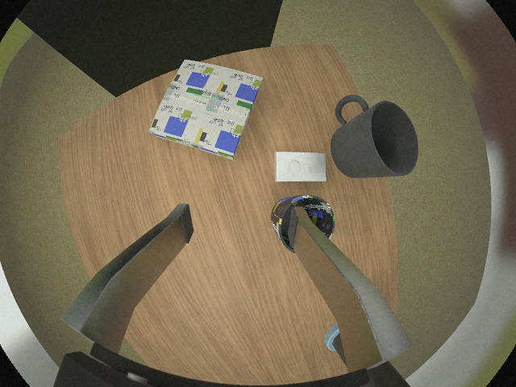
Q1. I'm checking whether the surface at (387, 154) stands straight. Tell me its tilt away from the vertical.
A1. 2°

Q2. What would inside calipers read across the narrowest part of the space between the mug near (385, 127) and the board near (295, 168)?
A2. 1.8 cm

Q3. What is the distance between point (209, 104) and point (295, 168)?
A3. 15.6 cm

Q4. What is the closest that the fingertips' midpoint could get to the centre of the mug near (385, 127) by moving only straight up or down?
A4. 21.4 cm

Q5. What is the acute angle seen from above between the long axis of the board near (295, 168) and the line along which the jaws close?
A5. 3°

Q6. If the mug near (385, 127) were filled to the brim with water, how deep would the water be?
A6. 10.4 cm

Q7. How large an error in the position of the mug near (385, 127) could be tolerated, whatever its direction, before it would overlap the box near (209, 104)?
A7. 11.7 cm

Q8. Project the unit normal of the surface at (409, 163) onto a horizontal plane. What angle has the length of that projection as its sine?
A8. 89°

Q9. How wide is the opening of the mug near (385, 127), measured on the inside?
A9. 9.5 cm

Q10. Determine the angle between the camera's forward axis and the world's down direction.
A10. 6°

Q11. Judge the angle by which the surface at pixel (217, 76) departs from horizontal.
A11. 0°

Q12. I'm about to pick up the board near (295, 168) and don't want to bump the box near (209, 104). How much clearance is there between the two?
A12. 5.4 cm

